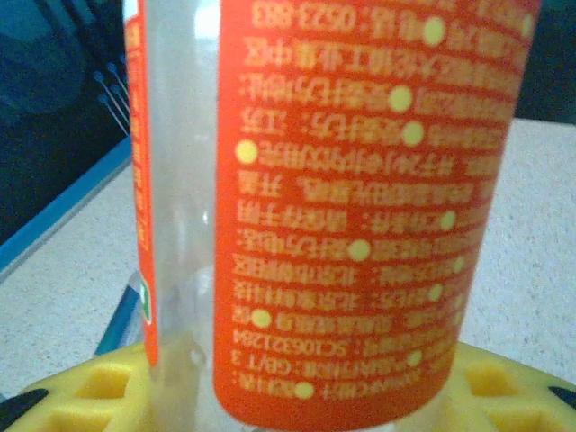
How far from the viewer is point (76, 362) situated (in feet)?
1.46

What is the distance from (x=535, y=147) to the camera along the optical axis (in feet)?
1.73

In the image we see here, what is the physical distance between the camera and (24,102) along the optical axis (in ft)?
2.02

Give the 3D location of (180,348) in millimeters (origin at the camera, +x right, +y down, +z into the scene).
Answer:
(-19, 22, 61)

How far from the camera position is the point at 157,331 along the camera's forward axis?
2.49 inches

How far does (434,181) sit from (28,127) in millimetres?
780

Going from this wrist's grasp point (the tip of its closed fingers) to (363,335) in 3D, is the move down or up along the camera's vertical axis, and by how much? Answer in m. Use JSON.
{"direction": "up", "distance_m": 0.017}

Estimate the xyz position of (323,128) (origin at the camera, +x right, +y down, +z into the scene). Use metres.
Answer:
(0.004, -0.012, 0.046)

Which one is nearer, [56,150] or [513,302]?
[513,302]

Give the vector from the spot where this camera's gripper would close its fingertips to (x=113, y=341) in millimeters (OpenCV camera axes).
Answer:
(-200, 104, 303)

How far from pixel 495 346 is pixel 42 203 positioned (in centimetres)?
78.9

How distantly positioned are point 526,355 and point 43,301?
63.1 cm

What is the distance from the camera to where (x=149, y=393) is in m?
0.06

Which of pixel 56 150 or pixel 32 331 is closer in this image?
pixel 32 331

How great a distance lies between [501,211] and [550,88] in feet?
0.72

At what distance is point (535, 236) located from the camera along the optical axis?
1.419ft

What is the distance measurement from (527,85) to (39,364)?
0.80 m

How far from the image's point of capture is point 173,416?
0.208 feet

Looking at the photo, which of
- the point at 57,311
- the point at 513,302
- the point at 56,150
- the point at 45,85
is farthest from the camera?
the point at 56,150

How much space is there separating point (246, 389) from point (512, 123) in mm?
660

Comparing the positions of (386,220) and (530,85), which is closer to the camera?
(386,220)

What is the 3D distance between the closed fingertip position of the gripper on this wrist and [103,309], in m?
0.48

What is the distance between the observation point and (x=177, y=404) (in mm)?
62

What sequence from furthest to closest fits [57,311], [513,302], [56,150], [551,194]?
[56,150] → [57,311] → [551,194] → [513,302]

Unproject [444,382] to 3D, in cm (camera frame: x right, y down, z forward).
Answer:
(2.8, 2.9, 6.2)

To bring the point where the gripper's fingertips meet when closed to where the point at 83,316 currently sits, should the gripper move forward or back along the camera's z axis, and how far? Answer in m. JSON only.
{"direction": "forward", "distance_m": 0.397}

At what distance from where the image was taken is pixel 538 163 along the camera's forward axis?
507 millimetres
